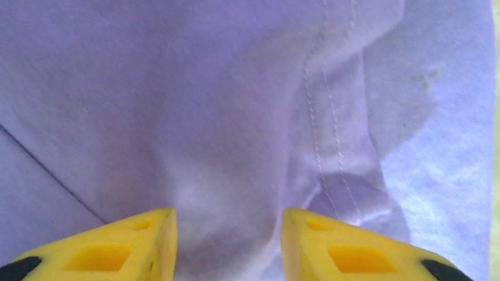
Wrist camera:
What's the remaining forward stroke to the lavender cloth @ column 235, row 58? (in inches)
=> 0.6 inches
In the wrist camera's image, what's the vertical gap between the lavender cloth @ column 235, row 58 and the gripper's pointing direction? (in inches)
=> 1.5 inches up
